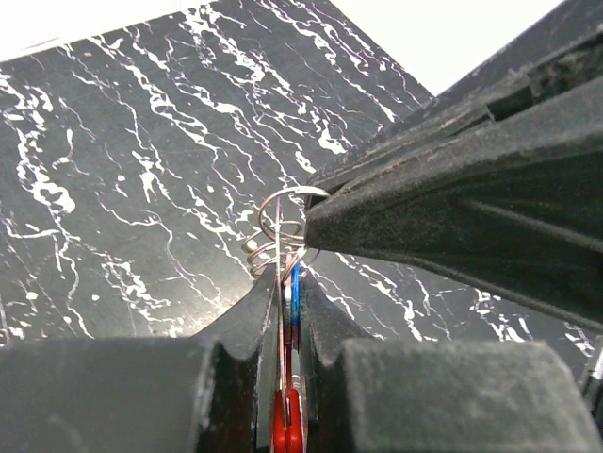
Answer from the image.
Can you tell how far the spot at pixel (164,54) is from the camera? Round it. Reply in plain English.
Roughly 47 centimeters.
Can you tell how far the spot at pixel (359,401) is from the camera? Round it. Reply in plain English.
Roughly 3 centimeters.
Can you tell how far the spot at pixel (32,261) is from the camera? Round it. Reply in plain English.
Roughly 32 centimeters.
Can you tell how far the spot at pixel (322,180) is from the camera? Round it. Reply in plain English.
Roughly 9 centimeters.
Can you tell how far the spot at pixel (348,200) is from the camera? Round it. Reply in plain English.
Roughly 8 centimeters.
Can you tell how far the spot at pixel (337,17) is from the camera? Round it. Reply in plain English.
Roughly 62 centimeters.
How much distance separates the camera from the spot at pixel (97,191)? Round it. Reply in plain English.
Approximately 37 centimeters.
